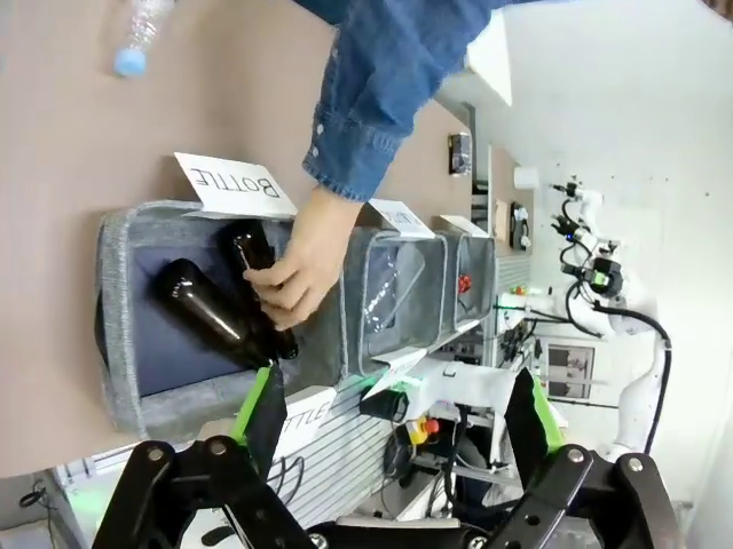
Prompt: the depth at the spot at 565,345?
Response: approx. 2.78 m

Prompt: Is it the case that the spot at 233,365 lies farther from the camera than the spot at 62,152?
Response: yes

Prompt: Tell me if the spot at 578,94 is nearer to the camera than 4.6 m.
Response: yes

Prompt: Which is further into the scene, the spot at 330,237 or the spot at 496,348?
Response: the spot at 496,348

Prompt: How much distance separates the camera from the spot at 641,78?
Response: approx. 2.69 m

